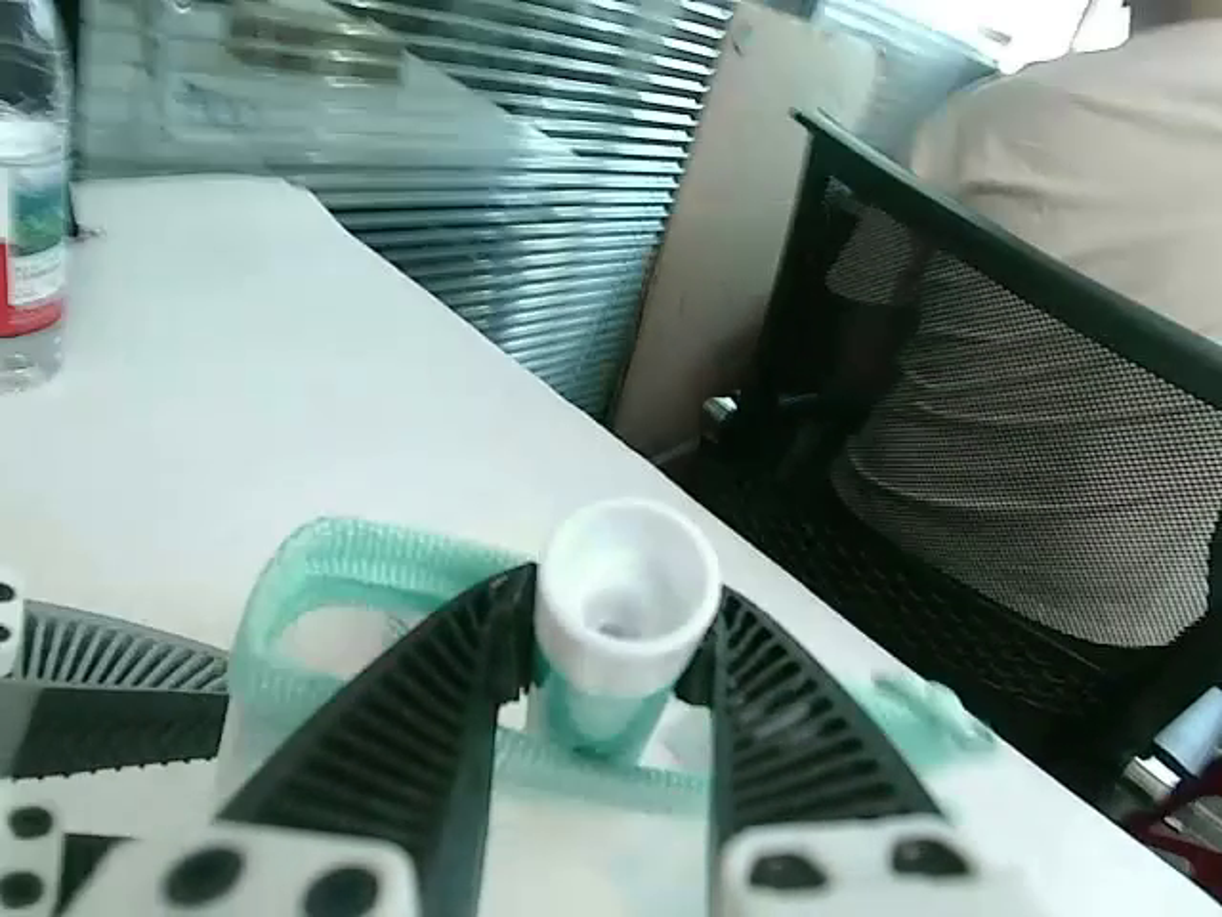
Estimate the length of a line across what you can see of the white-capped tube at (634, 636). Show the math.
Real size ≈ 2.3 cm
Opposite edges: (537, 587), (687, 663)
Apparent size = sqrt((687 - 537)^2 + (663 - 587)^2) = 168 px
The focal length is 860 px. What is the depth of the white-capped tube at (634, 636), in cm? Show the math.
Depth = focal length * real size / apparent size = 860 * 2.3 / 168 = 11.8 cm
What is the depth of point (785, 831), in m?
0.082
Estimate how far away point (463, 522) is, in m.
0.401
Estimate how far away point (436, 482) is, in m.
0.412
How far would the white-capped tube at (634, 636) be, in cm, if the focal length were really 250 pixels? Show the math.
Depth = focal length * real size / apparent size = 250 * 2.3 / 168 = 3.4 cm
